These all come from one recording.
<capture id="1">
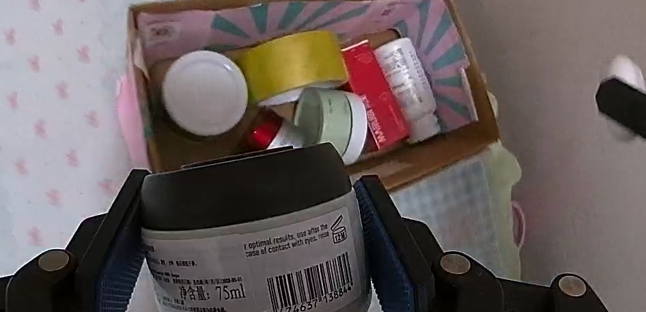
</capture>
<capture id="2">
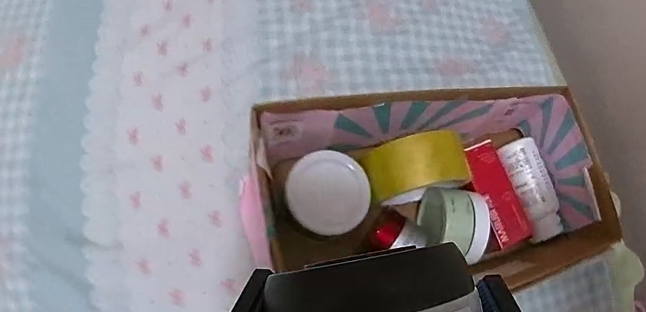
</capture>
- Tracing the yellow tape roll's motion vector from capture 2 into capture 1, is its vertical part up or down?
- up
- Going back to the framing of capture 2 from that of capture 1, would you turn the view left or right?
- left
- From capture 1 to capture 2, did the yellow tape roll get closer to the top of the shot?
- no
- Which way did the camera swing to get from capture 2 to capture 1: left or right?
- right
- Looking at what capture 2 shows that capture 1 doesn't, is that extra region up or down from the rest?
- up
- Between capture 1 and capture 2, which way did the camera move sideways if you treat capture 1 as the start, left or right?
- left
